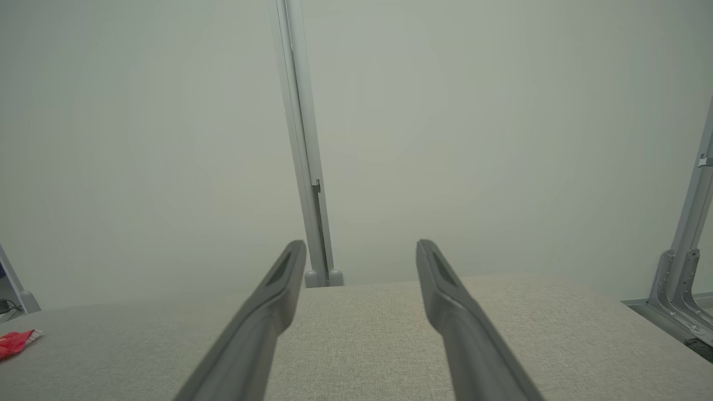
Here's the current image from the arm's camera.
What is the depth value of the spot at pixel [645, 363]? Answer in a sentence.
The camera sees the spot at pixel [645, 363] at a depth of 26.0 centimeters.
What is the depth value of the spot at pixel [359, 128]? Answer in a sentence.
The camera sees the spot at pixel [359, 128] at a depth of 65.8 centimeters.
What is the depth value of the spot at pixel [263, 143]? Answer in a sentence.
The camera sees the spot at pixel [263, 143] at a depth of 67.7 centimeters.
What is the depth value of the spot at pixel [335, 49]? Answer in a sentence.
The camera sees the spot at pixel [335, 49] at a depth of 60.5 centimeters.
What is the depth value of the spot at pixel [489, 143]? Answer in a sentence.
The camera sees the spot at pixel [489, 143] at a depth of 65.2 centimeters.
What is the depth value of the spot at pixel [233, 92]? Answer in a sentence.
The camera sees the spot at pixel [233, 92] at a depth of 64.1 centimeters.
